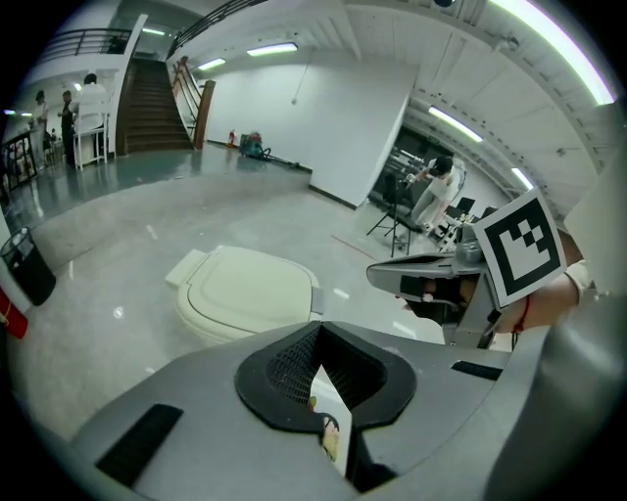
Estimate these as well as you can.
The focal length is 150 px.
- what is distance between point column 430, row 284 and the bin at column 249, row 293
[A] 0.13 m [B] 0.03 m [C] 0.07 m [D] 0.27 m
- D
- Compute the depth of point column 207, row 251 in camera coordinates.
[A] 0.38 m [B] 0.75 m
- B
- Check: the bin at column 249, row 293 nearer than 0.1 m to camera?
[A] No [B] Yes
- A
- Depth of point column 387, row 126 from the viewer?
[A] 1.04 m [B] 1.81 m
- B
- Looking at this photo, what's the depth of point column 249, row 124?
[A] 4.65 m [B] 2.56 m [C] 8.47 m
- B
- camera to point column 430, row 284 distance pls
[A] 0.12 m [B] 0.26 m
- A
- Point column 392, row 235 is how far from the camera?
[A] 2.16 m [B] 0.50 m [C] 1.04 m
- A
